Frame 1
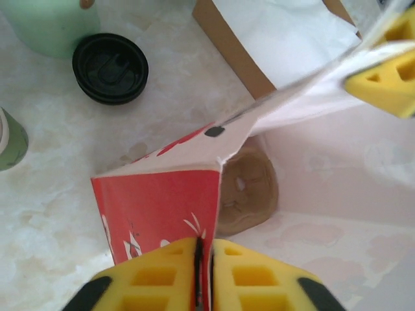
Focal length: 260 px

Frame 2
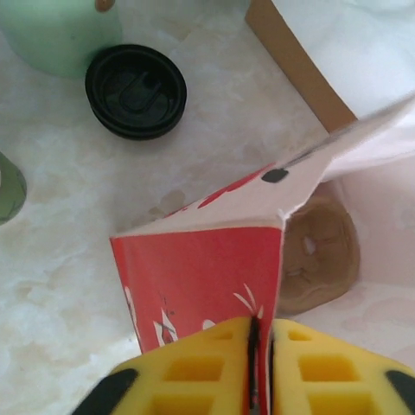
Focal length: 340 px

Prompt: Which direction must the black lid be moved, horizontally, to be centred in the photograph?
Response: Right.

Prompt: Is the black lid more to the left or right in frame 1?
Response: Left.

